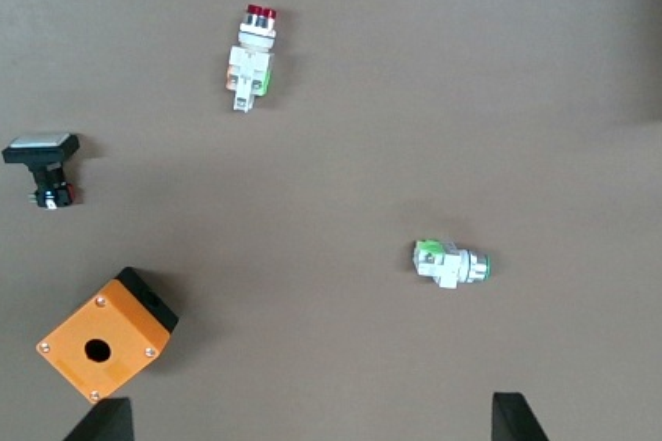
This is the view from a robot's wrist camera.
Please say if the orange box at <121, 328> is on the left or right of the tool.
Left
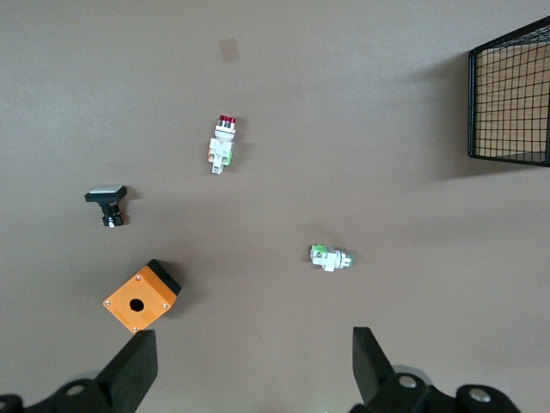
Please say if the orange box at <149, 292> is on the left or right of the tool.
Left
